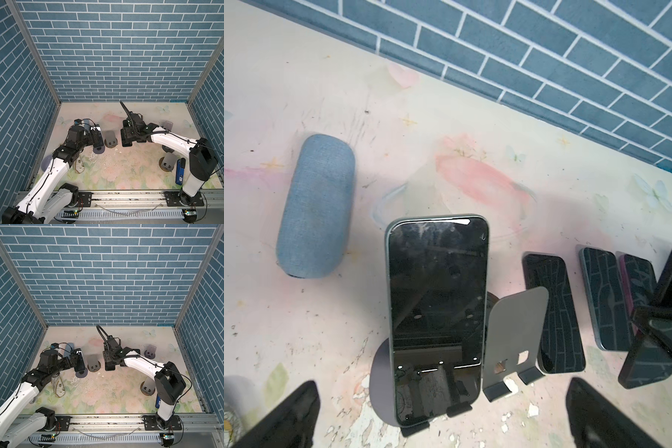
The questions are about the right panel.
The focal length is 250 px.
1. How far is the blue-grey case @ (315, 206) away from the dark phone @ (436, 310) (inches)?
6.8 in.
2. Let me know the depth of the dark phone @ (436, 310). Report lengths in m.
0.171 m.
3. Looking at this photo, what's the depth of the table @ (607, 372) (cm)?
34.9 cm.
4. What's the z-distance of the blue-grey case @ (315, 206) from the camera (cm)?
25.9 cm.
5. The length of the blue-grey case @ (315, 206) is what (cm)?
15.9 cm.
